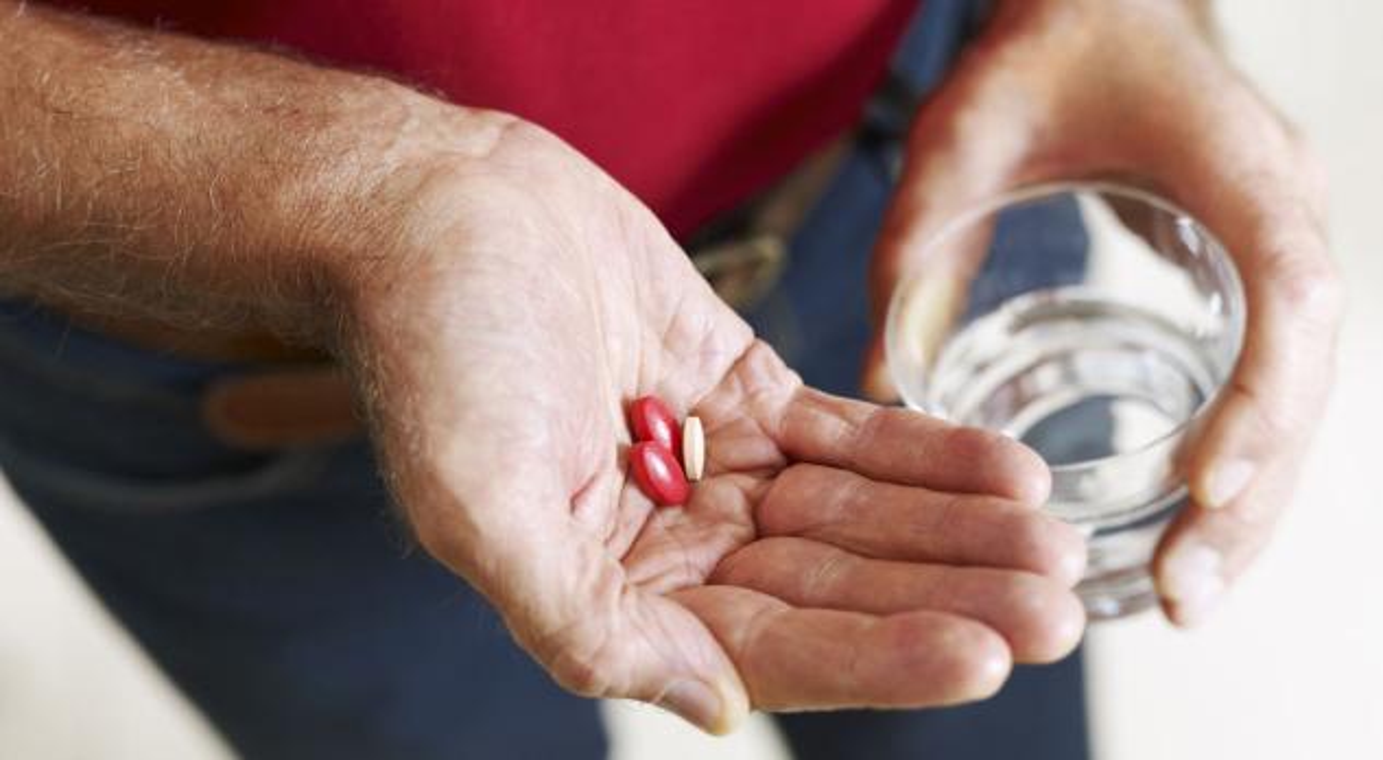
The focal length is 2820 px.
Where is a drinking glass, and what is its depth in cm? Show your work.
Position in the image: (1078, 352)
Edge pixels: (1012, 195), (1152, 601)
Size in pixels = √((1152 - 1012)² + (601 - 195)²) = 429 px
Physical size ≈ 9.5 cm
Distance = focal length × physical size / size in pixels = 2820 × 9.5 / 429 = 62.4 cm
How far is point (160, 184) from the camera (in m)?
0.54
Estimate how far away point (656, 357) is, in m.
0.55
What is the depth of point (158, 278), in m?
0.54
